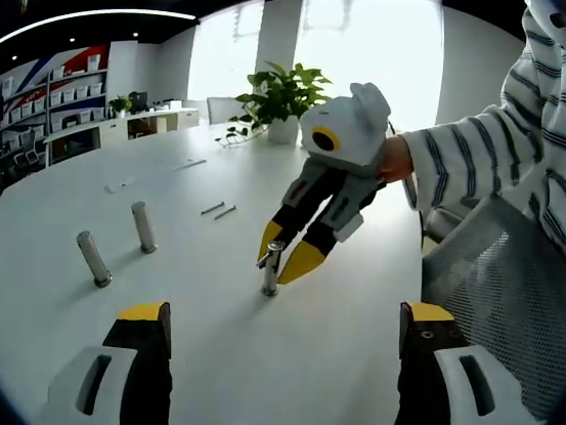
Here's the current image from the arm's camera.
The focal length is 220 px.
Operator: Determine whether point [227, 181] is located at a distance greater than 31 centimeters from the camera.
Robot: Yes.
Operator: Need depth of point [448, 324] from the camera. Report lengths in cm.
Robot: 6.8
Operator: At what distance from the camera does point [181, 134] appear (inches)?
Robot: 35.8
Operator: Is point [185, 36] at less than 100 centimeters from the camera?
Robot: No.
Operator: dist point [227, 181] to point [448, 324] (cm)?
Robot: 45.7
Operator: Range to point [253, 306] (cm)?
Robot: 20.2
